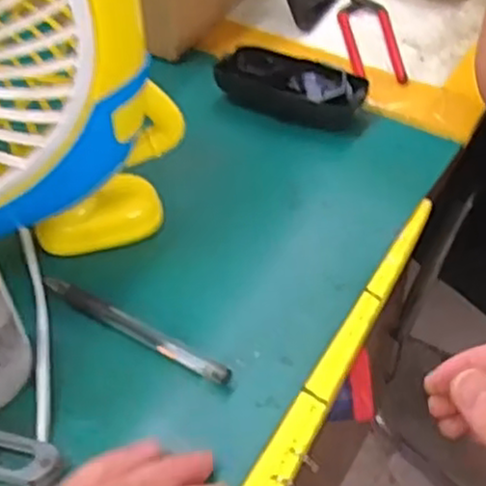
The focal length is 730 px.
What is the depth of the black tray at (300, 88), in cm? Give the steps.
Endpoints: (213, 68), (361, 107)
Real span ≈ 11.5 cm
Apparent span = √((361 - 213)² + (107 - 68)²) = 153 px
Depth = focal length × real span / apparent span = 730 × 11.5 / 153 = 54.9 cm
